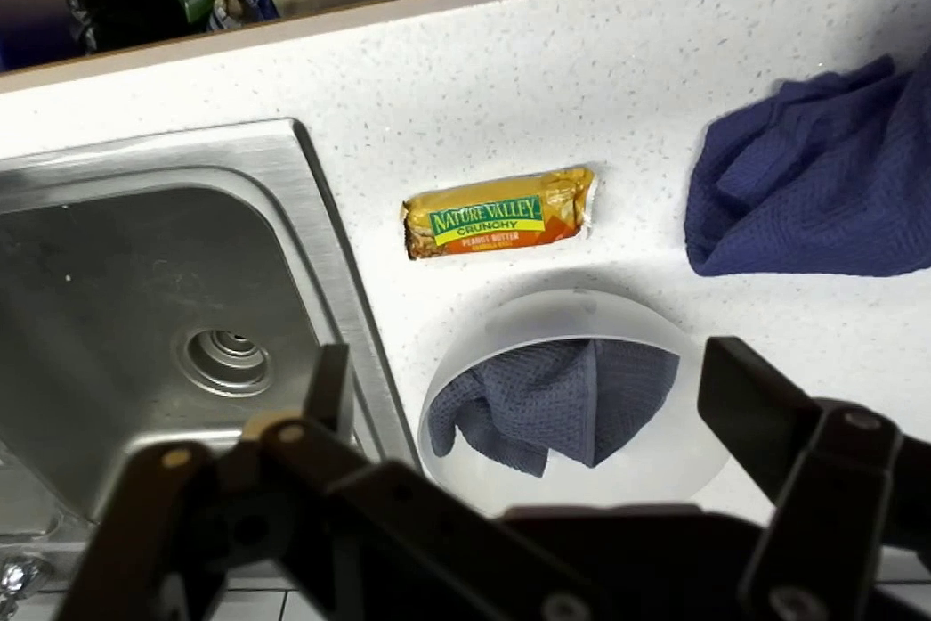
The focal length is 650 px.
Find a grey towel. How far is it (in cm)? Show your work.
Pixel: (540, 395)
Opposite edges: (429, 430), (672, 385)
Apparent size = √((672 - 429)² + (430 - 385)²) = 247 px
True size ≈ 16.9 cm
Distance = focal length · true size / apparent size = 650 · 16.9 / 247 = 44.5 cm
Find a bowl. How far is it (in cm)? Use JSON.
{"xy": [576, 314], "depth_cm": 40.3}
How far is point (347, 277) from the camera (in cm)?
45.6
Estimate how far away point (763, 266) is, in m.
0.355
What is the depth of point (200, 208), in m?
0.465
